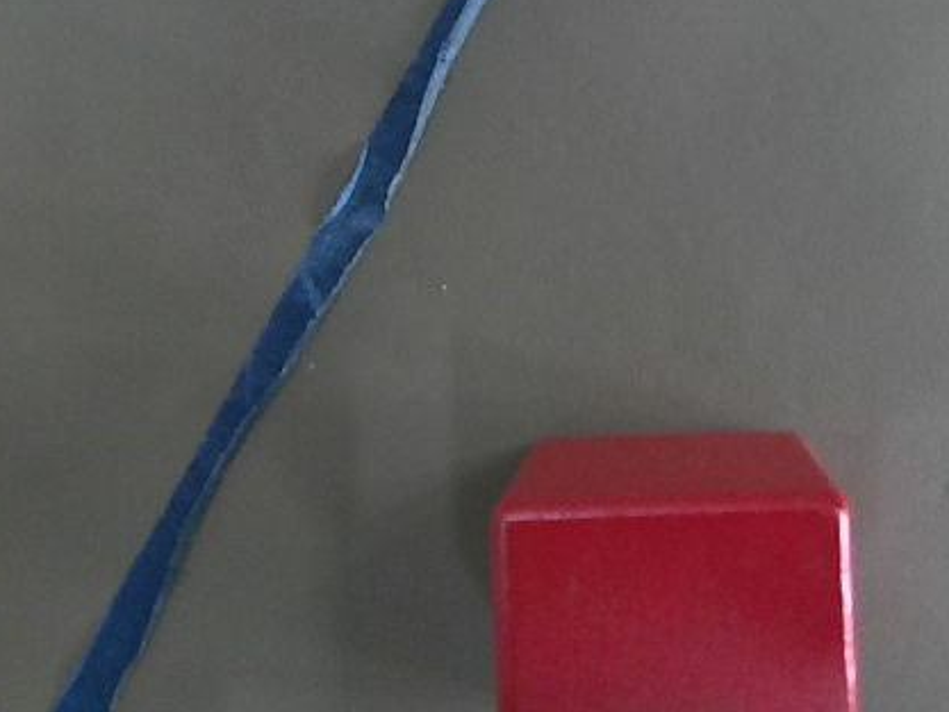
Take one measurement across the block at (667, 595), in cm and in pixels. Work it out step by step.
Actual size ≈ 5.0 cm
Edge pixels: (494, 601), (851, 589)
Size in pixels = √((851 − 494)² + (601 − 589)²) = 357 px
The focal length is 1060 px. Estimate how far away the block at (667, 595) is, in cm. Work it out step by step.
Distance = focal length × actual size ÷ size in pixels = 1060 × 5.0 ÷ 357 = 14.8 cm
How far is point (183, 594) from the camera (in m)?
0.200
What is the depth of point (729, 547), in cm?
14.8
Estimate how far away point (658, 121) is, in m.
0.200
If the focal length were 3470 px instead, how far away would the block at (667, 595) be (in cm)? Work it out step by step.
Distance = focal length × actual size ÷ size in pixels = 3470 × 5.0 ÷ 357 = 48.6 cm
